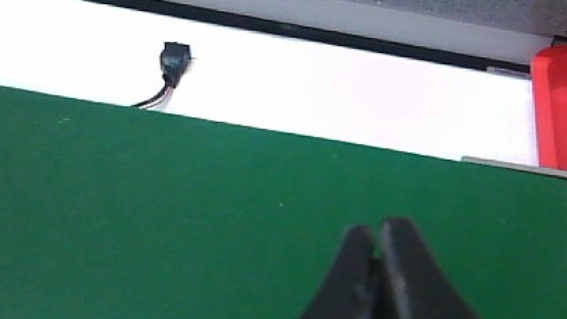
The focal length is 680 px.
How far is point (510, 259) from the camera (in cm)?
36.3
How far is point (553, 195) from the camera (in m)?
0.397
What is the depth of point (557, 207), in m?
0.390
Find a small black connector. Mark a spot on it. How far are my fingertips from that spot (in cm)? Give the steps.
Where the fingertips would meet: at (386, 276), depth ≈ 11.7 cm
Small black connector: at (176, 55), depth ≈ 53.2 cm
Ahead = object depth - fingertip depth = 53.2 - 11.7 = 41.5 cm
Right of the fingertips ≈ -16.0 cm
Down from the fingertips ≈ -5.9 cm
Distance = sqrt(ahead^2 + right^2 + down^2) = sqrt(41.5^2 + (-16.0)^2 + (-5.9)^2) = 44.9 cm
